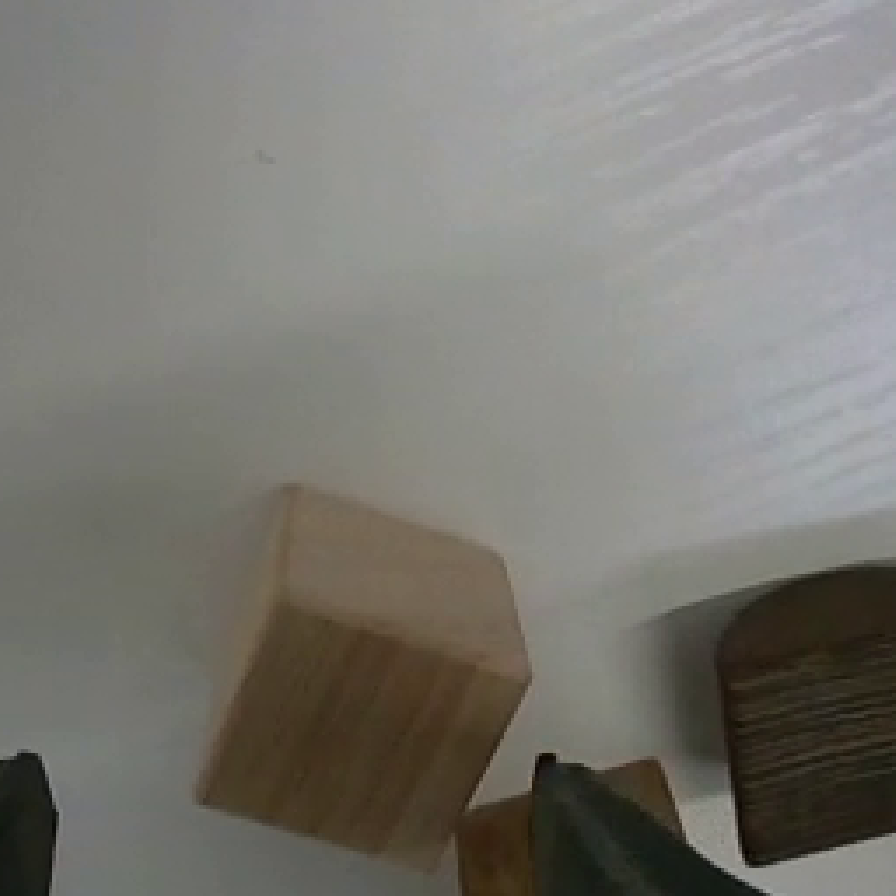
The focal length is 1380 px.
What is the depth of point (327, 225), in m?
0.153
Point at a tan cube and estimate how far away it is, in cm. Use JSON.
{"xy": [358, 670], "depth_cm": 14.7}
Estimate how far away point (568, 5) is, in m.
0.142
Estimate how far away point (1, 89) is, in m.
0.146
